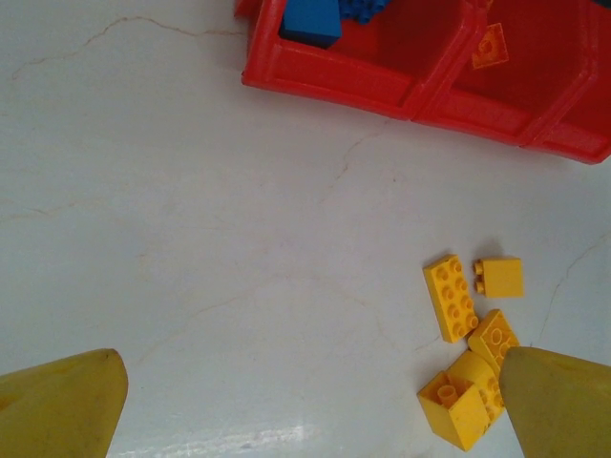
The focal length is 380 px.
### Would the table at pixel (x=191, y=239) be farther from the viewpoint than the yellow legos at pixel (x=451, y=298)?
No.

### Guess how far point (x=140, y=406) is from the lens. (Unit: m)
Approx. 0.199 m.

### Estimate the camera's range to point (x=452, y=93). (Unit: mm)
Approx. 251 mm.

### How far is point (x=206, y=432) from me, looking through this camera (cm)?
Approx. 21.4 cm.

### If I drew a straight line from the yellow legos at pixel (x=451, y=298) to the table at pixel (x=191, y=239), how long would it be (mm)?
Approx. 198 mm.

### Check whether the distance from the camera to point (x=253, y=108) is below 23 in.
Yes.

